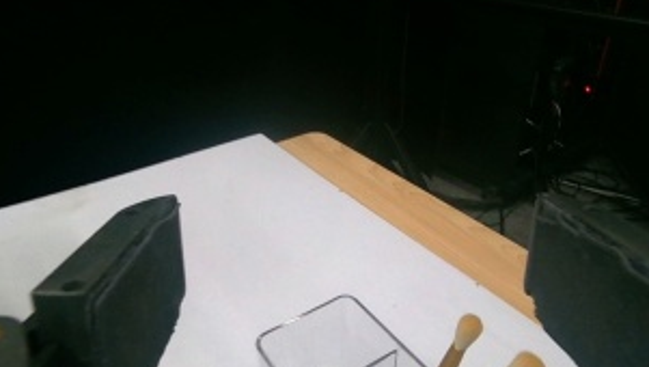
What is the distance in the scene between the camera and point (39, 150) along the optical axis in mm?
1069

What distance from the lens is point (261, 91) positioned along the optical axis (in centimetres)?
139.8

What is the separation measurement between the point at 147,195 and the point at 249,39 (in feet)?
2.832

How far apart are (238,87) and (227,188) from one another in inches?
33.03

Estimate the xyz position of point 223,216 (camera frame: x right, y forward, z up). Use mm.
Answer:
(-111, 510, -37)

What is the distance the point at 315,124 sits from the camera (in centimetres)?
156.6

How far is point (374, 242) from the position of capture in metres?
0.469

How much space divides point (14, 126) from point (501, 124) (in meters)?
1.396

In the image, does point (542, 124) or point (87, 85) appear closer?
point (87, 85)

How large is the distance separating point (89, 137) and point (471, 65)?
1.158 m

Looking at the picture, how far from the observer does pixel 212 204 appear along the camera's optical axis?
0.533 metres

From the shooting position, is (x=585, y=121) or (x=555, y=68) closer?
(x=555, y=68)

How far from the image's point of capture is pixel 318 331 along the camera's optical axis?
0.844ft

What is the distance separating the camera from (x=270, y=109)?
143.7 centimetres

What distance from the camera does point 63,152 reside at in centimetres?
110.1

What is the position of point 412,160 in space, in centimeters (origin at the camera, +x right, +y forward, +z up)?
(32.3, 173.9, 8.3)

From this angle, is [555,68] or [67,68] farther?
[555,68]

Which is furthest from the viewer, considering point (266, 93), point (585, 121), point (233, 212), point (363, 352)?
point (585, 121)

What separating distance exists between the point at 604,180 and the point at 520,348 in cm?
174.5

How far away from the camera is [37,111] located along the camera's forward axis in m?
1.037

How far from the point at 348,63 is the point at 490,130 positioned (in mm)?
535

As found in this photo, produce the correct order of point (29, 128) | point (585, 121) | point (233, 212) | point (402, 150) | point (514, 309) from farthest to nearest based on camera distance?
1. point (585, 121)
2. point (402, 150)
3. point (29, 128)
4. point (233, 212)
5. point (514, 309)

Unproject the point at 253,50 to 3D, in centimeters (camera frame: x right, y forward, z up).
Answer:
(-20.3, 132.8, 37.5)
